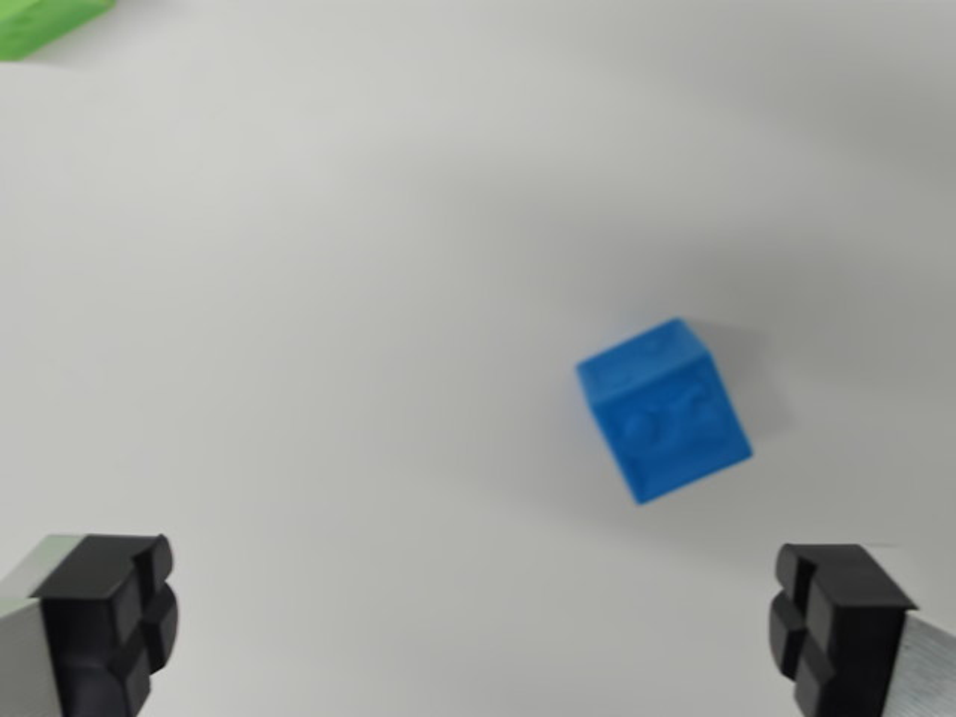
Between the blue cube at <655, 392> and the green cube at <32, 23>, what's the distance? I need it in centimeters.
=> About 28.2 cm
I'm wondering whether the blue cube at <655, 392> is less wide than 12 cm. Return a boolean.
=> True
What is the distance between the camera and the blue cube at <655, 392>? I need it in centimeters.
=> About 31.5 cm
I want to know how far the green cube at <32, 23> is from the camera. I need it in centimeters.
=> About 28.9 cm
